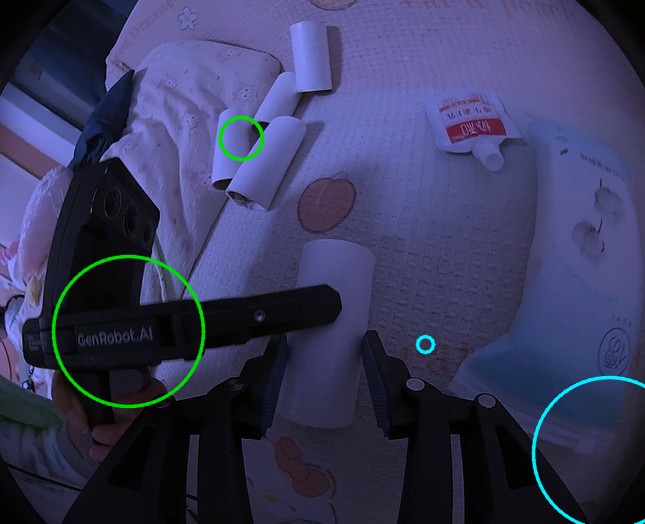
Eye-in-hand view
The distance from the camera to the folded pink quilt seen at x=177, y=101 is 242 millimeters.
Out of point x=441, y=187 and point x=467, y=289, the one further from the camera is point x=441, y=187.
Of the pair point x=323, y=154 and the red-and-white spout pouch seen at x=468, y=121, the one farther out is point x=323, y=154.
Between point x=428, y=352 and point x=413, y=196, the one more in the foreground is point x=428, y=352.
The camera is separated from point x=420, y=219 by 148 millimeters.
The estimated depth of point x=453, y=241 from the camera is 132 millimeters.
